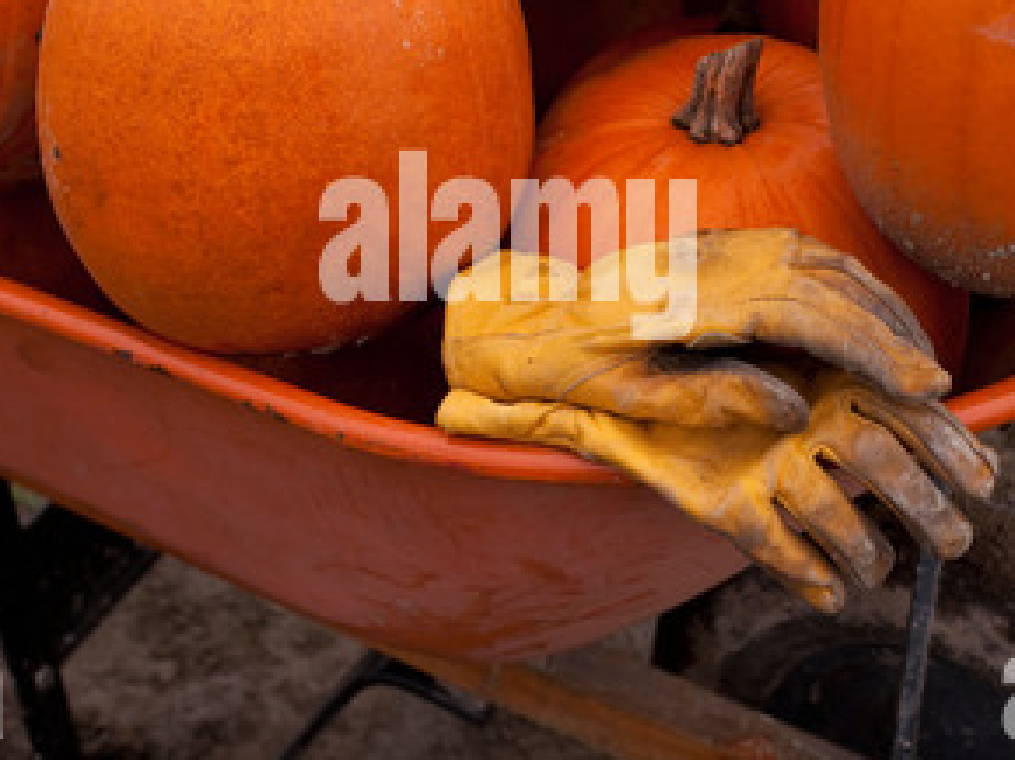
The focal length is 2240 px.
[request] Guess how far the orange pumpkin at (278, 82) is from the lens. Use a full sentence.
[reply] In camera coordinates, the orange pumpkin at (278, 82) has a depth of 0.989 m.
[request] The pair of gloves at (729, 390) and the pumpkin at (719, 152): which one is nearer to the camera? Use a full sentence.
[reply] Of the pumpkin at (719, 152) and the pair of gloves at (729, 390), the one nearer the lens is the pair of gloves.
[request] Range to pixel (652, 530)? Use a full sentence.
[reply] By my estimate, pixel (652, 530) is 1.030 m from the camera.
